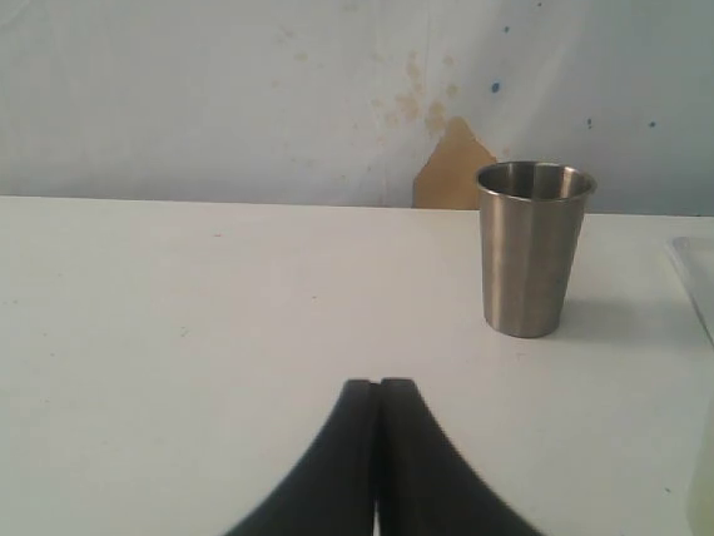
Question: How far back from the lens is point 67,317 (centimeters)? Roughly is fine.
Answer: About 51 cm from the camera.

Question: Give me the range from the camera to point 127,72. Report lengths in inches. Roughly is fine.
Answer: About 28 in from the camera.

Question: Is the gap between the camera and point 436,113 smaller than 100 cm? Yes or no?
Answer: yes

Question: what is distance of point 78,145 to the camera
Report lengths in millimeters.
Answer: That's 760 mm.

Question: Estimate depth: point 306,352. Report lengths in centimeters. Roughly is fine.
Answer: Roughly 46 cm.

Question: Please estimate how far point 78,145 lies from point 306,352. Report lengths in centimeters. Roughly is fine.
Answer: They're about 47 cm apart.

